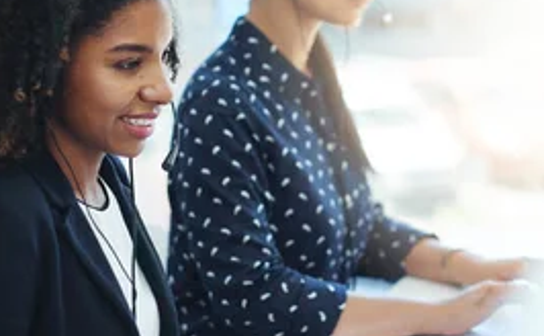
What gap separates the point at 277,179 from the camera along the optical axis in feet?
6.63

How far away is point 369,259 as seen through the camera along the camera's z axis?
7.54 ft

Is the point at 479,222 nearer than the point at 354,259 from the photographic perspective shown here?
No

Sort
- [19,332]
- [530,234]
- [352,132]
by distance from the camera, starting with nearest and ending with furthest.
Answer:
[19,332] → [352,132] → [530,234]

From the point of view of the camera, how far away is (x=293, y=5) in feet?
7.11

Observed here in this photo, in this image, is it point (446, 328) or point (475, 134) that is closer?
point (446, 328)

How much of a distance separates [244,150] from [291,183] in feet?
0.32

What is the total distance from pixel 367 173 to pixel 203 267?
17.9 inches

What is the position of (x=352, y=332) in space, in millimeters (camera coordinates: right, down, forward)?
(104, 212, 1889)

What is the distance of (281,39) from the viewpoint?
2156 mm

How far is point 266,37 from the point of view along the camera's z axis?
2.12m

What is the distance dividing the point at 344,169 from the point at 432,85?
1.61 m

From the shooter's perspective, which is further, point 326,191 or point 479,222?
point 479,222

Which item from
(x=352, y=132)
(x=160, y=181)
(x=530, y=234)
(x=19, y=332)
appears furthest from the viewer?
(x=160, y=181)

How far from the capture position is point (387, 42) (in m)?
3.62

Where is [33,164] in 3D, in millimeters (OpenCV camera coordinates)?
(-238, -3, 1469)

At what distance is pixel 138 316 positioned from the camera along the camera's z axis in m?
1.58

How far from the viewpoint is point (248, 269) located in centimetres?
190

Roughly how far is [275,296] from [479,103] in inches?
78.8

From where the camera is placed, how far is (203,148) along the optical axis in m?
1.96

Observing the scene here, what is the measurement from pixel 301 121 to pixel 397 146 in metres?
1.66

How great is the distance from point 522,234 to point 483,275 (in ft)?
2.07

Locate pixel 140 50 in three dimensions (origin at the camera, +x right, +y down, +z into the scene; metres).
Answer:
(-0.14, -0.12, 1.56)
